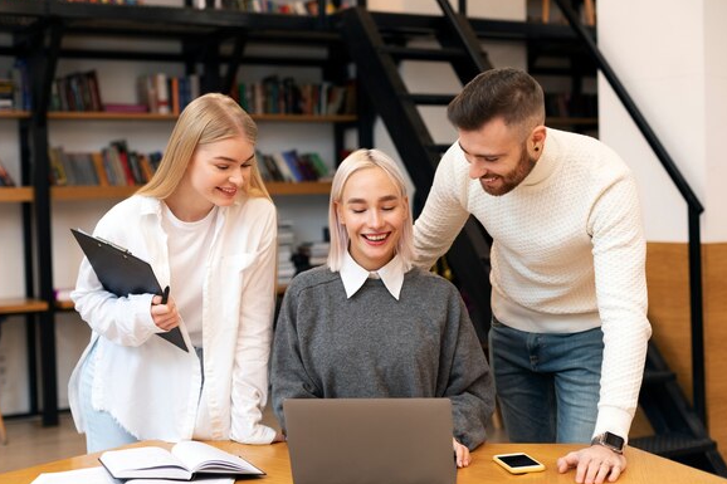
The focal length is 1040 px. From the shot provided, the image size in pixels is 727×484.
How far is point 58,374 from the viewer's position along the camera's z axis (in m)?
6.59

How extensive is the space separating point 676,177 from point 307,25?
2.59 meters

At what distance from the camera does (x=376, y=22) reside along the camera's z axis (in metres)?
5.51

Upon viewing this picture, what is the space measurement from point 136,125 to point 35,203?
3.01 feet

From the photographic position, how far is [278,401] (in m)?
2.26

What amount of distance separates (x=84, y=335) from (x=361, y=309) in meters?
4.70

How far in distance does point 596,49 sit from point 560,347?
2279 mm

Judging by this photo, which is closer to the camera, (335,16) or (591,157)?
(591,157)

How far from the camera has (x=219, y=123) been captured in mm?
2486

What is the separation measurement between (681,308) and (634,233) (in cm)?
224

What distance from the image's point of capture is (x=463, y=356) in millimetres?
2318

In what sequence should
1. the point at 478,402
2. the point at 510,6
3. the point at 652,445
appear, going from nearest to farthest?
the point at 478,402 → the point at 652,445 → the point at 510,6

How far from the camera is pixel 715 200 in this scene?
14.4 ft

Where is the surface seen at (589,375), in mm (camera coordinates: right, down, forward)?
(572, 338, 2635)

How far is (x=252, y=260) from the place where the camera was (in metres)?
2.54

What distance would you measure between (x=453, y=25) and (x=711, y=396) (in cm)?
219

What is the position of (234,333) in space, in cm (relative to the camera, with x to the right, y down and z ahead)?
(-31, 22, 250)

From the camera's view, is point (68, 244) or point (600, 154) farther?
point (68, 244)

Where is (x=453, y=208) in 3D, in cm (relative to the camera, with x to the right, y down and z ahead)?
(23, -9, 271)

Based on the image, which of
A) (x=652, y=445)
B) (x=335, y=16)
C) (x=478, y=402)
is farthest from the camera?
(x=335, y=16)

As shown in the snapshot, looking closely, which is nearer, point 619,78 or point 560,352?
point 560,352

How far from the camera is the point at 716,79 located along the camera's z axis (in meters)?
4.35

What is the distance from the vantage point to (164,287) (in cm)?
251
